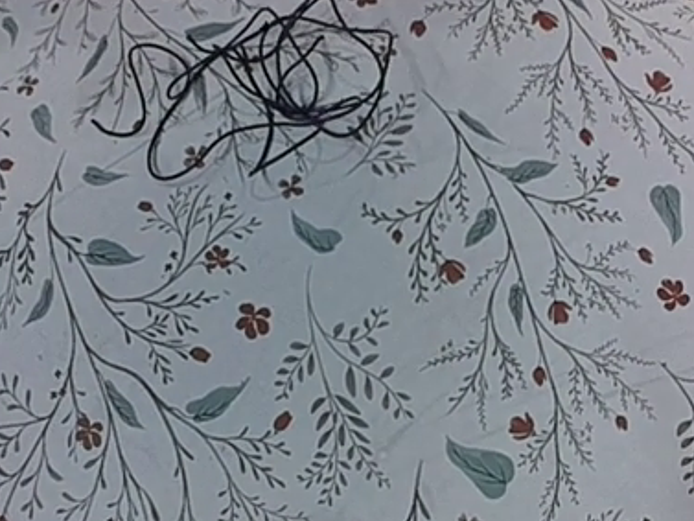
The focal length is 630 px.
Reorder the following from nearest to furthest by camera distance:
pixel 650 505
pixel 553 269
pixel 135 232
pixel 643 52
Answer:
pixel 650 505 → pixel 553 269 → pixel 135 232 → pixel 643 52

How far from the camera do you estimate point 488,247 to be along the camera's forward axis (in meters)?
0.29

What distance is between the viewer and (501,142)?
0.31 metres

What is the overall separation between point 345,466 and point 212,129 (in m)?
0.18

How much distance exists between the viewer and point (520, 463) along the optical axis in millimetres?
255

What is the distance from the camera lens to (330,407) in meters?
0.27

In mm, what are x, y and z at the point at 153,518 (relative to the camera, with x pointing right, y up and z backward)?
(-88, -114, -257)

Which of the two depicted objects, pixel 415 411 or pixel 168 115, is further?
pixel 168 115

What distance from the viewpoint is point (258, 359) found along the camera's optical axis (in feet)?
0.91

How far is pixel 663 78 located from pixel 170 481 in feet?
1.10

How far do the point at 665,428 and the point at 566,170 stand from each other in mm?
135

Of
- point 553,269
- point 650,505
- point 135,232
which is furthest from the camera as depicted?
point 135,232

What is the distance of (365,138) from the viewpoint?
31.2 cm

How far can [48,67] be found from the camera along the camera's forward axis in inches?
13.63

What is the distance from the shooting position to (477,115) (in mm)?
313

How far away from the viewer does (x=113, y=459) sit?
0.27 metres

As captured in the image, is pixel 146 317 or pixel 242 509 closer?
pixel 242 509

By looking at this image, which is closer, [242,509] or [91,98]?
[242,509]

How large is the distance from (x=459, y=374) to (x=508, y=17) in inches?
8.10

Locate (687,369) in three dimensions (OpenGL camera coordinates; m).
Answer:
(0.160, -0.050, -0.263)

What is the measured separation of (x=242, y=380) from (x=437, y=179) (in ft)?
0.43

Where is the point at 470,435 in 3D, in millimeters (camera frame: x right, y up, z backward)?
(53, -76, -261)

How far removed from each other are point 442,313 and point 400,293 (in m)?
0.02
